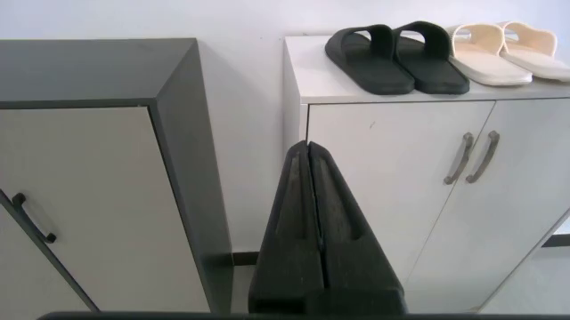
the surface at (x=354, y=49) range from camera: 18.9 in
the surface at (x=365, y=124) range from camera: 15.8 in
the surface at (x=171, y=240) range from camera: 19.5 in
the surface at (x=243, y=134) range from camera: 28.7 in
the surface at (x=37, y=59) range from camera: 17.8 in
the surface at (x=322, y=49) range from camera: 20.4 in
